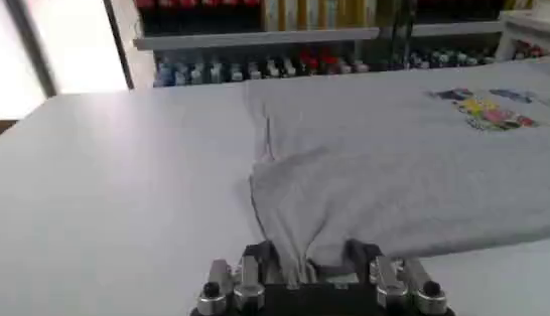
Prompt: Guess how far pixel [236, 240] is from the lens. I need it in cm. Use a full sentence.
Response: Measured from the camera, pixel [236, 240] is 24.0 centimeters away.

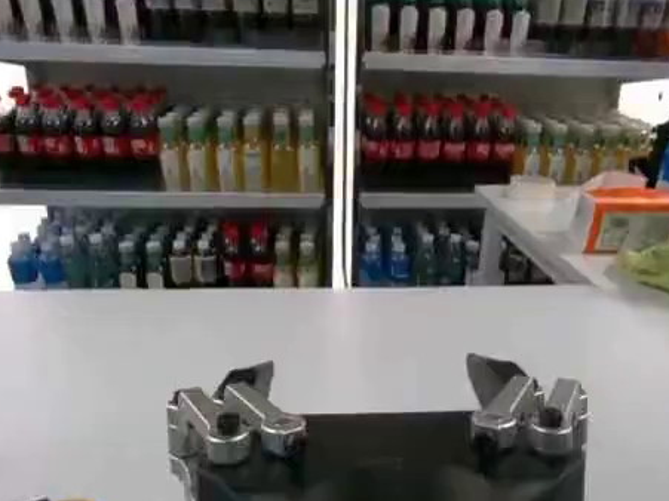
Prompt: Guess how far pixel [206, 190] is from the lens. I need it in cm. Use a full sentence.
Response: Measured from the camera, pixel [206, 190] is 135.0 centimeters away.

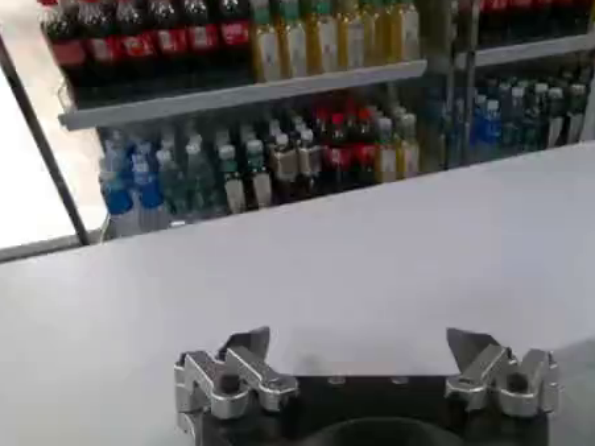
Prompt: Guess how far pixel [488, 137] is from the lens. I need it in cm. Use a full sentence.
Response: Measured from the camera, pixel [488, 137] is 124.7 centimeters away.

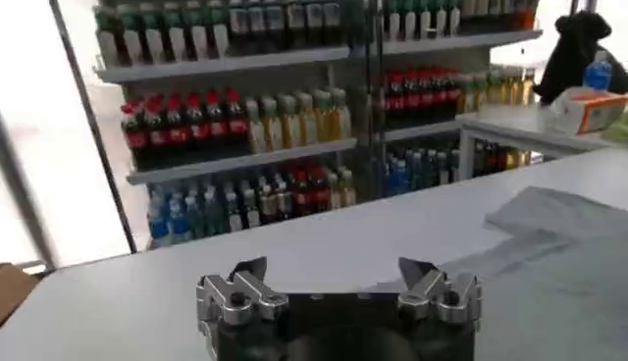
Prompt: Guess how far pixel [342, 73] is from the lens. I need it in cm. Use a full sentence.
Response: Measured from the camera, pixel [342, 73] is 163.0 centimeters away.

